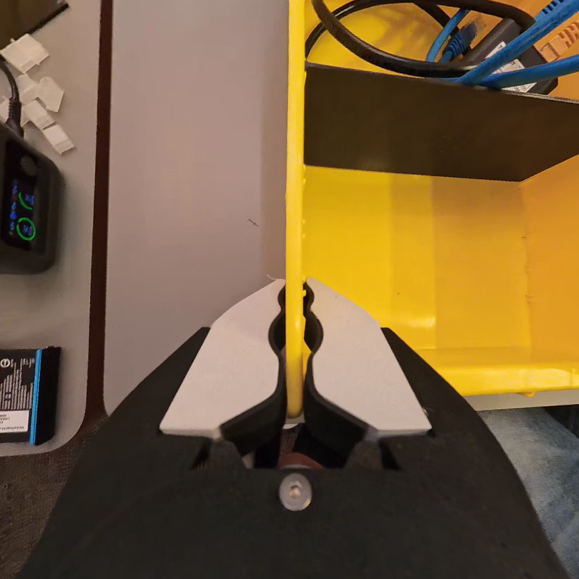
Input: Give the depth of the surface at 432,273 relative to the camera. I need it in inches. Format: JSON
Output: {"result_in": 7.7}
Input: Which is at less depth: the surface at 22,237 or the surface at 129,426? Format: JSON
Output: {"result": "surface at 129,426"}
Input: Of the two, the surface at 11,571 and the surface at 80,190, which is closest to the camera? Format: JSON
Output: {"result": "surface at 80,190"}
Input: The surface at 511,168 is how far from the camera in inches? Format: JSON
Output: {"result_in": 7.6}
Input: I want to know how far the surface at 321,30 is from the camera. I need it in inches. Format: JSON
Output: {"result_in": 7.9}
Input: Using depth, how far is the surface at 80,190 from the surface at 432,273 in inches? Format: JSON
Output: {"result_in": 9.9}
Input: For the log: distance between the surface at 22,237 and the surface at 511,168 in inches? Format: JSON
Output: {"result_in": 12.2}
